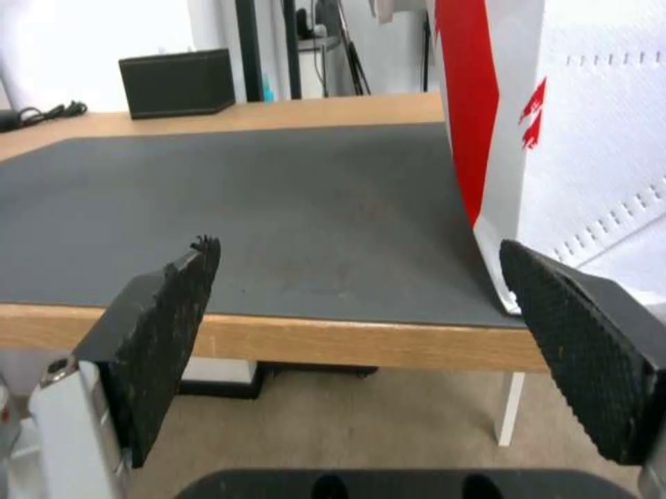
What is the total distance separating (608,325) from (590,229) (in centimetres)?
12.4

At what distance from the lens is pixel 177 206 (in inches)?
14.57

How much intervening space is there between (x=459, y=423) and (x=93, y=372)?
1.201m

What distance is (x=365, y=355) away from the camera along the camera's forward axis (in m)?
0.216

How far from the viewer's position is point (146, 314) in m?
0.083

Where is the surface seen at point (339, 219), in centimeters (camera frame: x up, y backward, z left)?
(2.2, -31.9, -0.4)

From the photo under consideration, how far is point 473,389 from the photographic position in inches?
47.26

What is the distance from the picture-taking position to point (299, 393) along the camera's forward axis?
1.216m

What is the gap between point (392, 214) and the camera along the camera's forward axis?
1.045 ft

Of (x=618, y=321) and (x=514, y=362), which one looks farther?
(x=514, y=362)

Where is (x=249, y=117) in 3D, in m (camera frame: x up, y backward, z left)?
(0.207, -0.698, 0.178)

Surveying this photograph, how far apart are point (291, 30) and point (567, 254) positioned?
1429mm

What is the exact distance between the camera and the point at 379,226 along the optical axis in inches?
11.85

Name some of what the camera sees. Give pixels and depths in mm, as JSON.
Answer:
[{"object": "mat", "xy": [278, 202], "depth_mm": 360}, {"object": "black tissue box", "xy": [177, 82], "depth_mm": 713}, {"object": "bag", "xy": [596, 139], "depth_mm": 166}]

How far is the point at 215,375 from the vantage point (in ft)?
3.963

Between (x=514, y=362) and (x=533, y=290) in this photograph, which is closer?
(x=533, y=290)

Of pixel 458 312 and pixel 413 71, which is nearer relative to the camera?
pixel 458 312

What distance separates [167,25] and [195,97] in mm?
201
